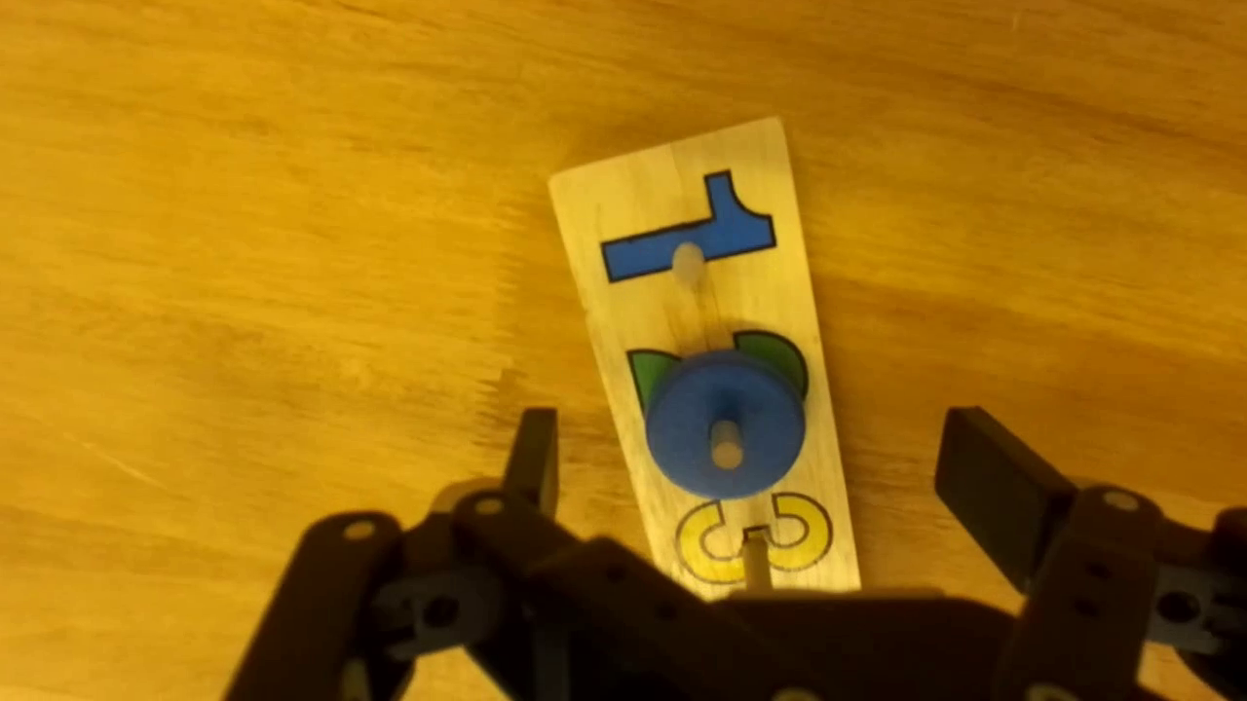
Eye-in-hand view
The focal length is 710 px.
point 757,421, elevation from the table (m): 0.016
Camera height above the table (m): 0.175
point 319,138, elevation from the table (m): 0.000
